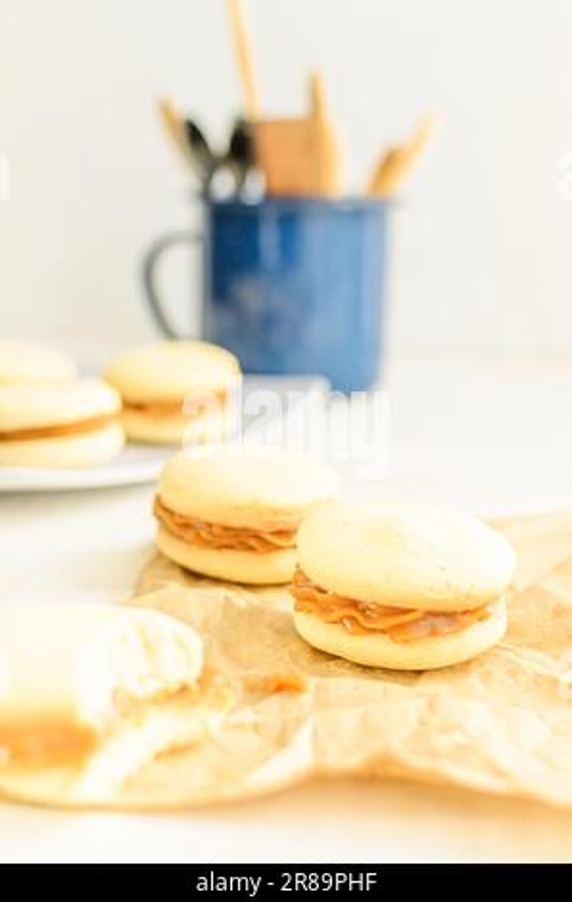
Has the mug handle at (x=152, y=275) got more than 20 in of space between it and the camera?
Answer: Yes
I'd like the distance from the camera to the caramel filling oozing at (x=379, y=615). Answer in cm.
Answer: 65.4
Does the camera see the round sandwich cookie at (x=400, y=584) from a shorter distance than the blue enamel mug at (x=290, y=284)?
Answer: Yes
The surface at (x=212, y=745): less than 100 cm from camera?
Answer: Yes
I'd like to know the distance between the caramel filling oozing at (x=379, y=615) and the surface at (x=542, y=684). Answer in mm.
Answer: 52
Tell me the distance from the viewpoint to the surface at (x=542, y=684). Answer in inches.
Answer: 25.3
